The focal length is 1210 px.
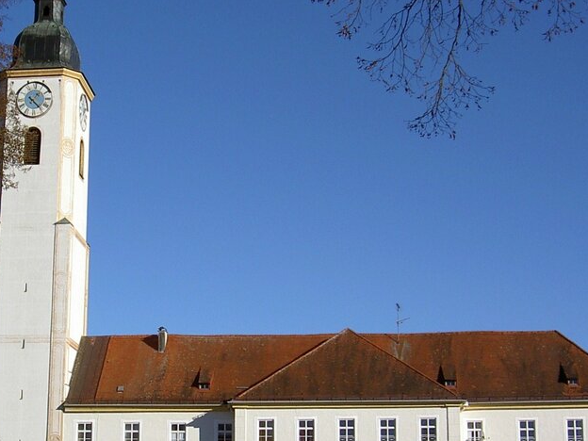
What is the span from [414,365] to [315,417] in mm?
6589

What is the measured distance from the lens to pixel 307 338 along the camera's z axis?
60212 millimetres

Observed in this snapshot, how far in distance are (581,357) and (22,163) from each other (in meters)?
37.1

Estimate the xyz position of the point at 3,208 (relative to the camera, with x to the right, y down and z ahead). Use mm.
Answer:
(-13712, -577, 56672)

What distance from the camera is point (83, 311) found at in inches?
2313

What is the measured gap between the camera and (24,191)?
56667mm

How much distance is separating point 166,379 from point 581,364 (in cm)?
1903

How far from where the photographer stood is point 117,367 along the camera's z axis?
57.0 meters

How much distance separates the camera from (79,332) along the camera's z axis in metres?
58.2

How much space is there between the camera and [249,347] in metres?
59.4

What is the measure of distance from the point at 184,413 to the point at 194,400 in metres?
0.79

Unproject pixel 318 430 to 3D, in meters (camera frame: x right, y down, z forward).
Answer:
(1.10, 9.19, 53.01)

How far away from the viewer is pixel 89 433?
54453mm

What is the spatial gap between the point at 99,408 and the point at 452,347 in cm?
1692

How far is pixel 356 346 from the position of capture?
2192 inches

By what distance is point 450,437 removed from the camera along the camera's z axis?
5234 cm

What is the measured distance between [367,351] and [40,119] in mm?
19039

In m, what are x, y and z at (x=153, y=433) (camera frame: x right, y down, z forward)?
(-6.43, 9.76, 54.85)
